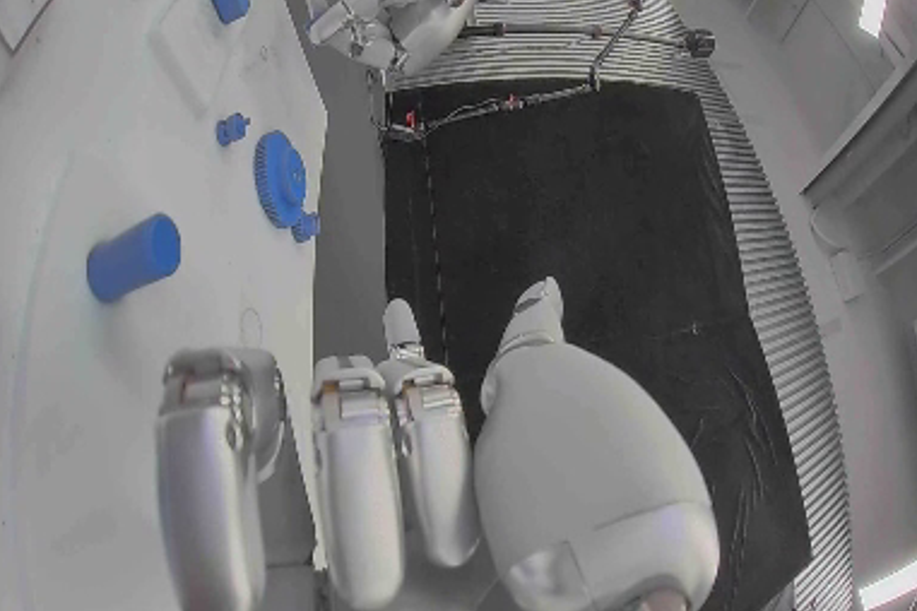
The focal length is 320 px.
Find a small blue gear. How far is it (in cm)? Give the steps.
Position in the image: (280, 179)
Endpoints: (279, 131), (279, 227)
Size in pixels = 227 - 131 = 96 px
Physical size: about 6.1 cm
Distance from the camera = focal length * physical size / size in pixels = 320 * 6.1 / 96 = 20.3 cm
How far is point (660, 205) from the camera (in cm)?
107.3
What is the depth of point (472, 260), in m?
0.961
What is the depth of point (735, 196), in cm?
120.5
